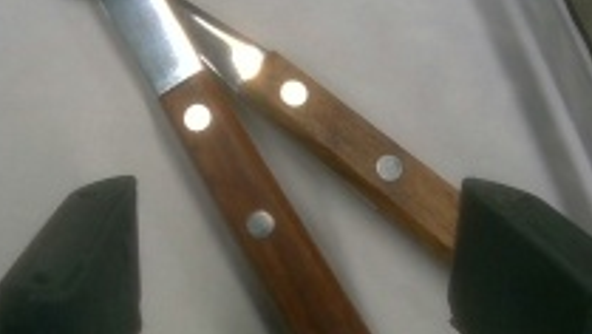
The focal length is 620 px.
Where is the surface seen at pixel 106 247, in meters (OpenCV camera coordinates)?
(-0.025, 0.011, 0.078)

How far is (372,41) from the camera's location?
0.526 ft

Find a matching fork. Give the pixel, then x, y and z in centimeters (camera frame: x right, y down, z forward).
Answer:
(321, 128), at (0.5, -0.8, 13.9)

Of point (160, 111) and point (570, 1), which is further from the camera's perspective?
point (570, 1)

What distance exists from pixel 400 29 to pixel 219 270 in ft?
0.253

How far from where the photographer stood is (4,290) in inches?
2.58

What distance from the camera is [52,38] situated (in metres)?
0.147

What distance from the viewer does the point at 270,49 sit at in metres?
0.155

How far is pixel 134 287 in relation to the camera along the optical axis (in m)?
0.091

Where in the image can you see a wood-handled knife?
[250,208]

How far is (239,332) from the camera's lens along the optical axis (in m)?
0.137

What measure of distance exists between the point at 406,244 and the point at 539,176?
39 millimetres

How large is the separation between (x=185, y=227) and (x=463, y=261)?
0.067m

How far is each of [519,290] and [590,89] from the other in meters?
0.100

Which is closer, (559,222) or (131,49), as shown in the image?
(559,222)

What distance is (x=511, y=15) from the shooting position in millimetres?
168

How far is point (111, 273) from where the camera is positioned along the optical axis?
80mm

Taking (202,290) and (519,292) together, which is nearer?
(519,292)

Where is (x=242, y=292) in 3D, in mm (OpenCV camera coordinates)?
(-12, 29, 139)
